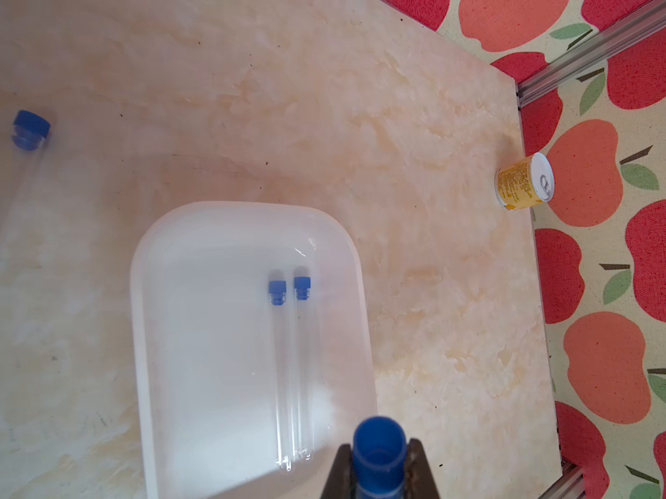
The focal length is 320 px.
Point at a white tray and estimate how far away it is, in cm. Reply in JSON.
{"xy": [138, 303], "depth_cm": 18.4}
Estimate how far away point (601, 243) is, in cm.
59.1
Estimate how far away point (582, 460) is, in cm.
62.8
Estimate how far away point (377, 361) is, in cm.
36.1
